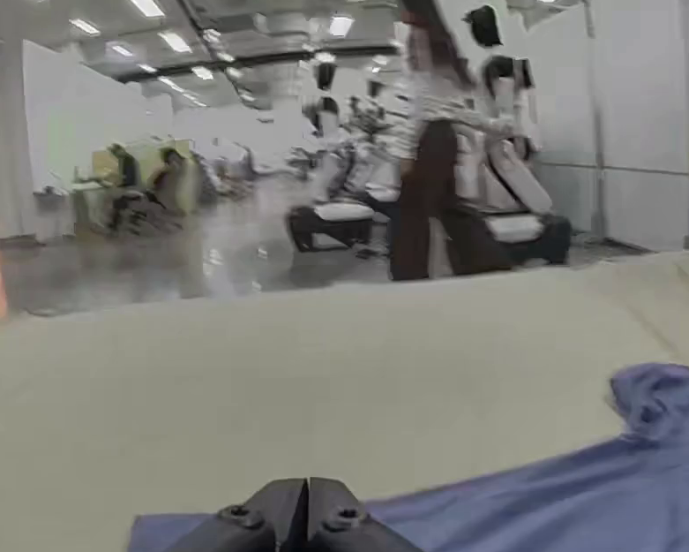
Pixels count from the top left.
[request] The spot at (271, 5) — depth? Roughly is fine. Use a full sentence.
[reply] The image puts the spot at (271, 5) at a depth of 7.6 metres.
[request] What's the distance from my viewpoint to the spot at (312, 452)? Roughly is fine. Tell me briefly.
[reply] The spot at (312, 452) is at a depth of 0.5 metres.
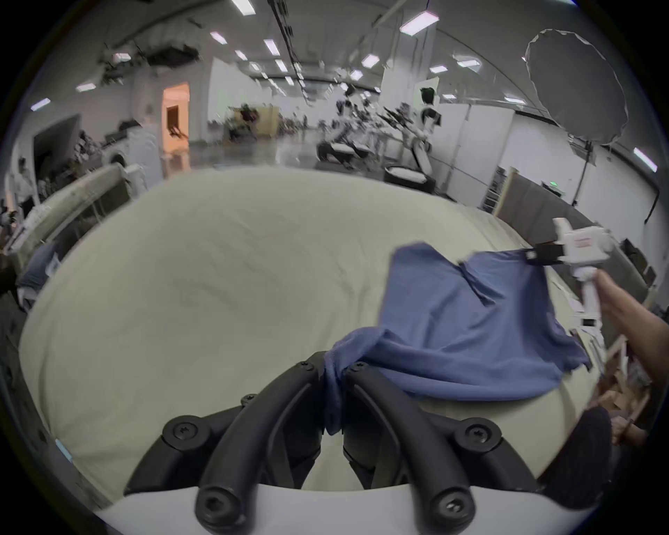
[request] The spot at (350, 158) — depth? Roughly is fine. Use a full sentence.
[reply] The image puts the spot at (350, 158) at a depth of 3.3 metres.
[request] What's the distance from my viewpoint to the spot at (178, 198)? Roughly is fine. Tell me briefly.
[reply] The spot at (178, 198) is at a depth of 0.5 metres.
